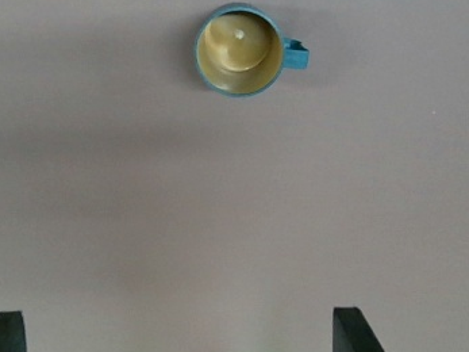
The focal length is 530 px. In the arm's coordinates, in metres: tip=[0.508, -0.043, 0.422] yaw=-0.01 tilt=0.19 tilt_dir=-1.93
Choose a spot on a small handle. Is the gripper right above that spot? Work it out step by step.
Small handle: pixel (296, 57)
Going straight down, the gripper lands at: (225, 68)
Gap right in the picture ≈ 0.071 m
Gap up in the picture ≈ 0.020 m
Picture right, in the arm's axes = (cos(yaw), sin(yaw)) = (cos(-0.01), sin(-0.01)) = (1.000, -0.010)
Picture up, in the arm's axes = (-sin(yaw), cos(yaw)) = (0.010, 1.000)
Move = gap right * picture right + gap up * picture up = 0.071 * (1.000, -0.010) + 0.020 * (0.010, 1.000) = (0.071, 0.019) m
New position = tip + move = (0.508, -0.043) + (0.071, 0.019) = (0.579, -0.024) m
Distance to move = sqrt(0.071^2 + 0.019^2) = 0.073 m
Lined up (within 0.02 m)? 0.073 >= 0.02, so no
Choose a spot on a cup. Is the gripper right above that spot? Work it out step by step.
Cup: pixel (242, 50)
Going straight down, the gripper lands at: (225, 68)
Gap right in the picture ≈ 0.018 m
Gap up in the picture ≈ 0.019 m
Picture right, in the arm's axes = (cos(yaw), sin(yaw)) = (cos(-0.01), sin(-0.01)) = (1.000, -0.010)
Picture up, in the arm's axes = (-sin(yaw), cos(yaw)) = (0.010, 1.000)
Move = gap right * picture right + gap up * picture up = 0.018 * (1.000, -0.010) + 0.019 * (0.010, 1.000) = (0.018, 0.019) m
New position = tip + move = (0.508, -0.043) + (0.018, 0.019) = (0.526, -0.024) m
Distance to move = sqrt(0.018^2 + 0.019^2) = 0.026 m
Lined up (within 0.02 m)? 0.026 >= 0.02, so no
